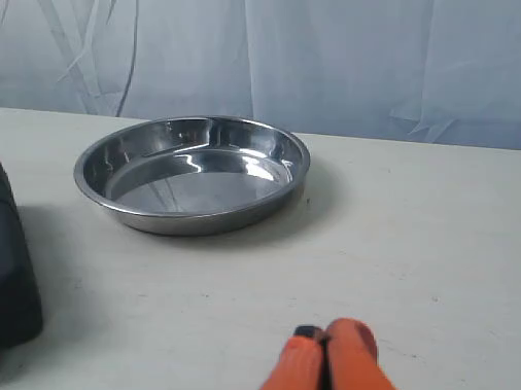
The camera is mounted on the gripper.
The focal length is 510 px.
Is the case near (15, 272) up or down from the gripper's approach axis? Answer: Down.
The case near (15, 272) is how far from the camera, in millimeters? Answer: About 340 millimetres.
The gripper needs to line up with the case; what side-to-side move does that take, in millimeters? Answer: 204 millimetres left.
